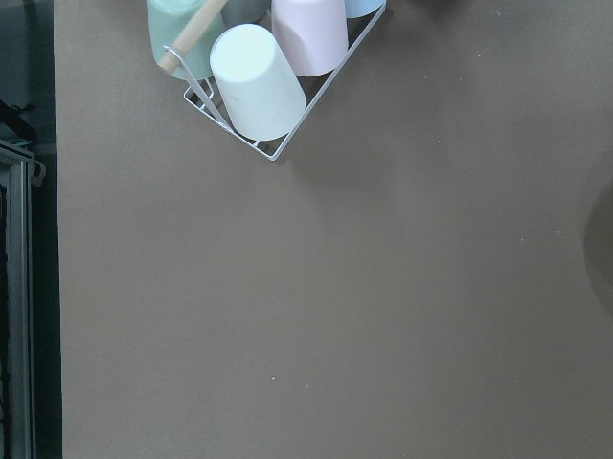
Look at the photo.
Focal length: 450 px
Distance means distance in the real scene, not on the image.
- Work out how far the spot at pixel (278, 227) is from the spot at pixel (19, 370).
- around 41.0 inches
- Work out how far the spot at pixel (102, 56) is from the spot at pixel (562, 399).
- around 25.6 inches
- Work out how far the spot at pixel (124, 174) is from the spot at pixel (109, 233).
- around 2.8 inches
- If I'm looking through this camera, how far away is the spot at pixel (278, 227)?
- around 19.7 inches
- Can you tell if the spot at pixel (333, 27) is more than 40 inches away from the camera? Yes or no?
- no
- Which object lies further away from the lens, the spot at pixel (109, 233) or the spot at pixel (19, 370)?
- the spot at pixel (19, 370)
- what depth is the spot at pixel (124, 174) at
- around 20.6 inches
